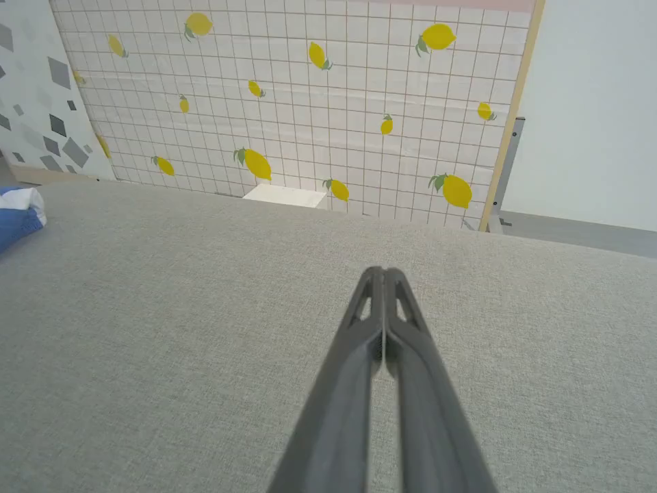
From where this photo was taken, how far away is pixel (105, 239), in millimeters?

413 mm

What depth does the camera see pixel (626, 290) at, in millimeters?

316 mm

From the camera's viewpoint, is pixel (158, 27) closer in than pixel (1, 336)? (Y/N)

N

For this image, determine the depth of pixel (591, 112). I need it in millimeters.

805 mm

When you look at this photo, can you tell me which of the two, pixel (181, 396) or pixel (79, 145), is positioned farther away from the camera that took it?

Pixel (79, 145)

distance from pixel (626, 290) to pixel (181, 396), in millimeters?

422 mm

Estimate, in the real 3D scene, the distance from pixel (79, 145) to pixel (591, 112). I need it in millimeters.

1588 mm

